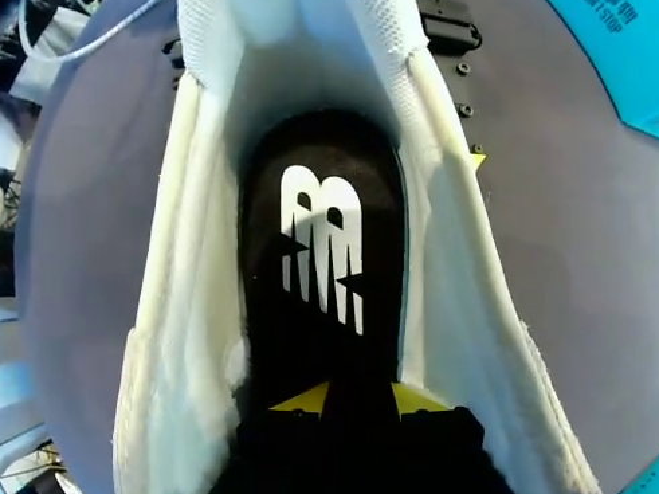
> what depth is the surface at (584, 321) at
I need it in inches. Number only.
4.7
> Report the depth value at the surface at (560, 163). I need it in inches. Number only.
5.2
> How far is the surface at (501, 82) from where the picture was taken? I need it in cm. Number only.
14.1
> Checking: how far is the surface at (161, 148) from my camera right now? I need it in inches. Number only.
6.0
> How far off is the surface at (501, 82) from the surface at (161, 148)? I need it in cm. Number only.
22.5
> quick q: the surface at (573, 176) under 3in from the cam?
no
